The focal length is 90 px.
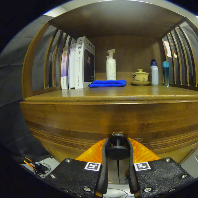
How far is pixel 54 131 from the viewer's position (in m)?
0.183

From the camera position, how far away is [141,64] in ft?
1.374

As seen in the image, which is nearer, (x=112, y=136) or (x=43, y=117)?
(x=112, y=136)

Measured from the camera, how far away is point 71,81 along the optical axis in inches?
14.38

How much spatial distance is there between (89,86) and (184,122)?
1.108 ft

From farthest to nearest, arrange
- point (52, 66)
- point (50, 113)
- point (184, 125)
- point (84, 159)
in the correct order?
point (52, 66) > point (50, 113) > point (184, 125) > point (84, 159)

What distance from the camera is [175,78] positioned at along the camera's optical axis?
293mm

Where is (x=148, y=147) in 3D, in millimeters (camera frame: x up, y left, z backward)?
(-109, -93, -133)

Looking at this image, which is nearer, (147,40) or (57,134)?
(57,134)

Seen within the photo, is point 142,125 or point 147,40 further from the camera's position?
point 147,40

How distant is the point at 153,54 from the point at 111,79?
31.6 cm

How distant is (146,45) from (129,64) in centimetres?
18.4

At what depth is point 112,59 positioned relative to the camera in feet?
1.177

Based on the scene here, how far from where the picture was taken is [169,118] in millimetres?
116

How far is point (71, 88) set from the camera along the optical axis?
378 mm

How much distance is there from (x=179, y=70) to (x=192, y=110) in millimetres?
273

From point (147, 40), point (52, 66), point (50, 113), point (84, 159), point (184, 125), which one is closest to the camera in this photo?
point (84, 159)

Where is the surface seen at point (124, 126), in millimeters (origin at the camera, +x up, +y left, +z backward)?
(-52, -40, -139)

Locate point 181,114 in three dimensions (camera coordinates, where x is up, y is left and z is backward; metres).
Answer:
(-0.032, -0.144, -0.108)

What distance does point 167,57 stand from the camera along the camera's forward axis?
33.7 cm

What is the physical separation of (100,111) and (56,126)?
11.7cm

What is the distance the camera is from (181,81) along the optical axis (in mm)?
248

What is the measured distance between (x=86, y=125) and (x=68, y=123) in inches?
1.58
